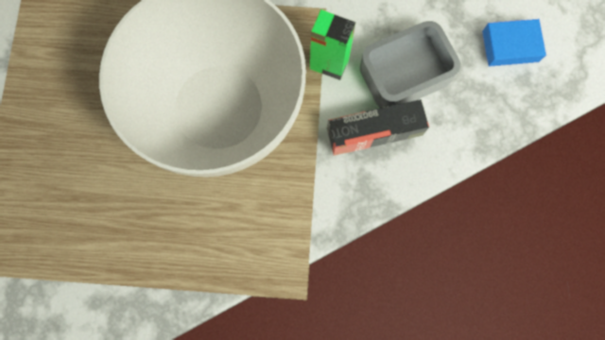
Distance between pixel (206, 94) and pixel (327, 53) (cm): 13 cm
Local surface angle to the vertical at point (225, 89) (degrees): 90°
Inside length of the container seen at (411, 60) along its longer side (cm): 7 cm
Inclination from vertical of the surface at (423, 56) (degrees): 90°
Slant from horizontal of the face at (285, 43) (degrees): 75°
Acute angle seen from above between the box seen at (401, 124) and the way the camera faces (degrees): 77°
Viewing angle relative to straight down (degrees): 12°
